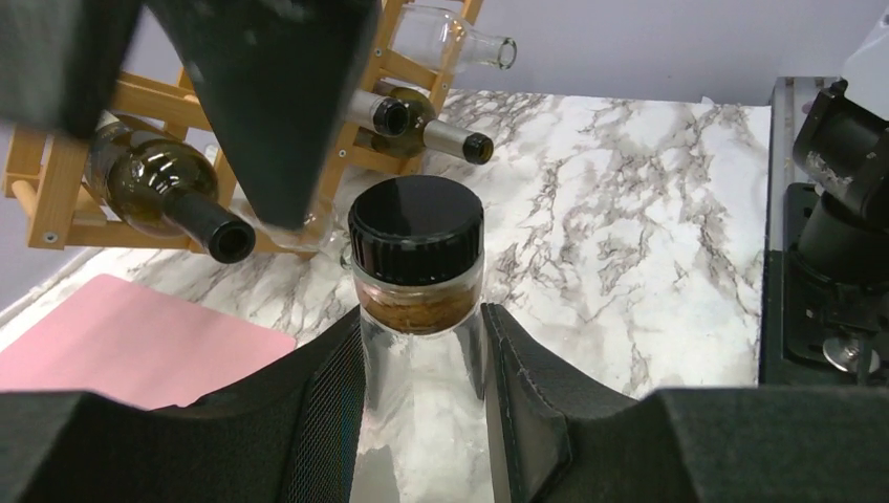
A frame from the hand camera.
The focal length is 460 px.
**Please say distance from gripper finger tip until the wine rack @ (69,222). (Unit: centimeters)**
30.6 cm

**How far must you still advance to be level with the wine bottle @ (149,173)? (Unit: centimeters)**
16.4 cm

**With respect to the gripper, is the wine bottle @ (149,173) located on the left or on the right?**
Left

